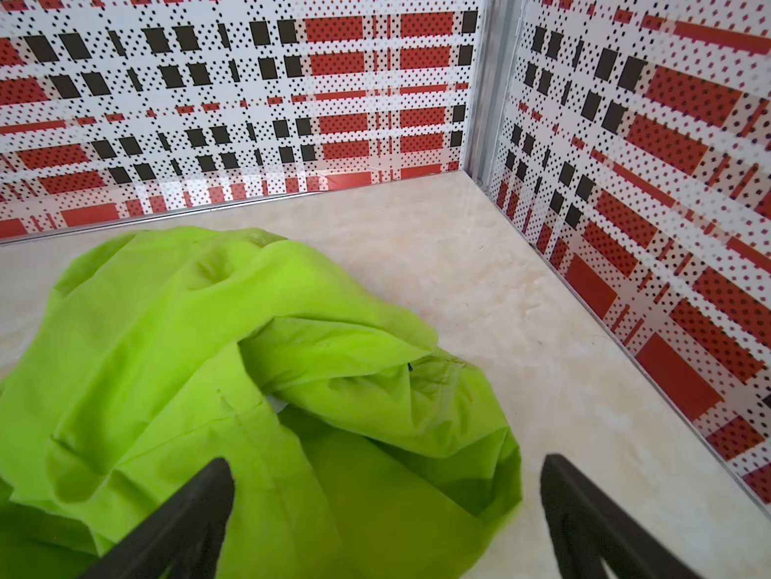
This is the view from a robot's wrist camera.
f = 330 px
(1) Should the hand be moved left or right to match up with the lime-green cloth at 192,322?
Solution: left
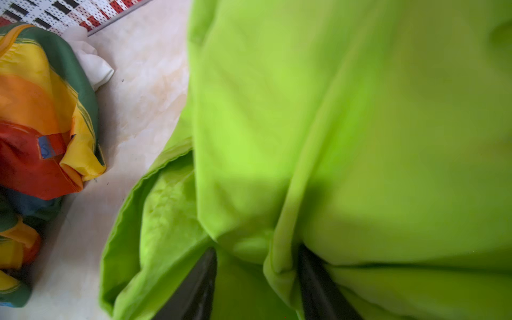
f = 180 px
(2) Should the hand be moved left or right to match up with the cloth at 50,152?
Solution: left
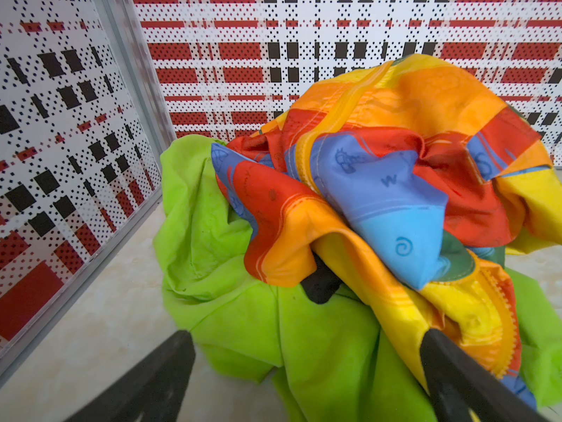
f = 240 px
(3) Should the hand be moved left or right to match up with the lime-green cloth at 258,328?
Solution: left
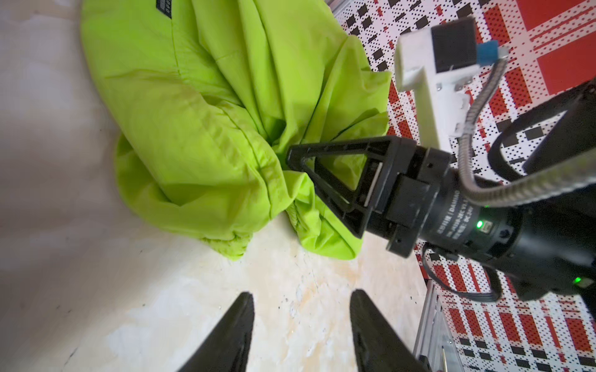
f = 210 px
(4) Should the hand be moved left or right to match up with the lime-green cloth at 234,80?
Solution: left
